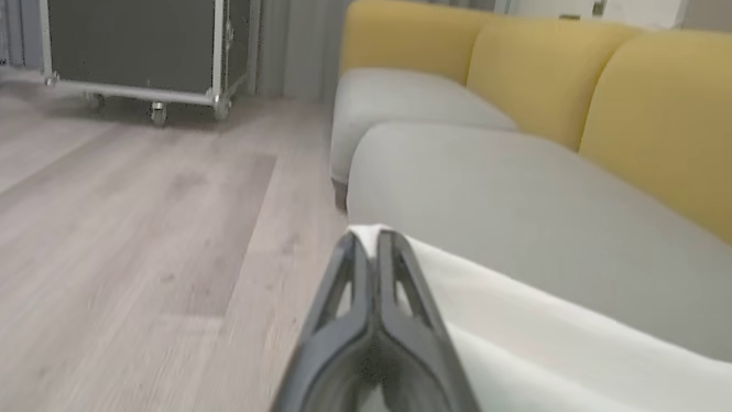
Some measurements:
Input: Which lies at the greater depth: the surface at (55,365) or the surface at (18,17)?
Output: surface at (18,17)
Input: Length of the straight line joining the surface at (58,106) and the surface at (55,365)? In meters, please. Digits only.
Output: 1.97
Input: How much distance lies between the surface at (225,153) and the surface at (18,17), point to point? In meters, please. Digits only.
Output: 1.95
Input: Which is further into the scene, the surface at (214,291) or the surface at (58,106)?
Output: surface at (58,106)
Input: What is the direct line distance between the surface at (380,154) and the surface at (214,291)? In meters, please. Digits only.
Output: 0.47
